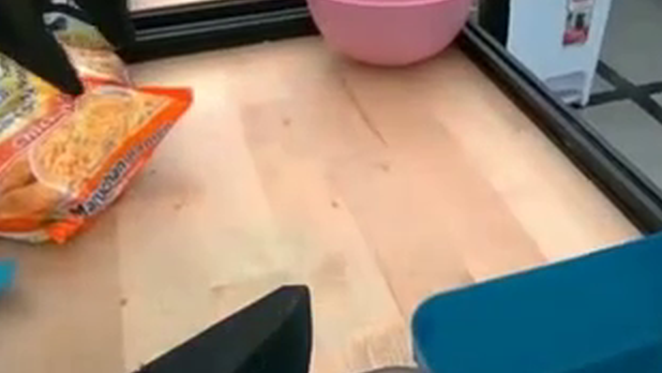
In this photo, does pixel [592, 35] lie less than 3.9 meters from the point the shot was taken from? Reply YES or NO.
YES
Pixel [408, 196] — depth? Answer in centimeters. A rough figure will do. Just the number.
45
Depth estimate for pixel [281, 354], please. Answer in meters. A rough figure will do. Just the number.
0.09
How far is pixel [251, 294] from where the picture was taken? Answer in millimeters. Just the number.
392
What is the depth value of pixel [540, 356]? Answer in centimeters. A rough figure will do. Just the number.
31
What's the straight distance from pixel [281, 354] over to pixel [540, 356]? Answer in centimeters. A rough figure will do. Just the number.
25
